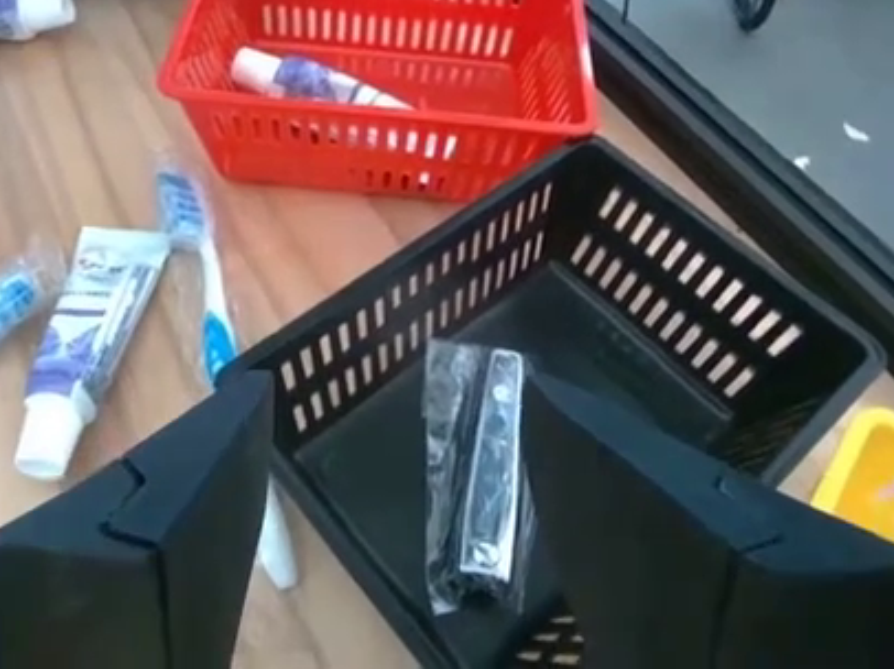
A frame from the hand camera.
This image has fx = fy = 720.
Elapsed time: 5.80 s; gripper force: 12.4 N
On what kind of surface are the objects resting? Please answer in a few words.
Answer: A light wooden surface
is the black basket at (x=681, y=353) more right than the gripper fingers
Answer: yes
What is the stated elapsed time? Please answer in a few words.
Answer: 5.80 s
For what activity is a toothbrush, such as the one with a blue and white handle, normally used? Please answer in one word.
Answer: Brushing
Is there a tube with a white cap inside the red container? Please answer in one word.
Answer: Yes
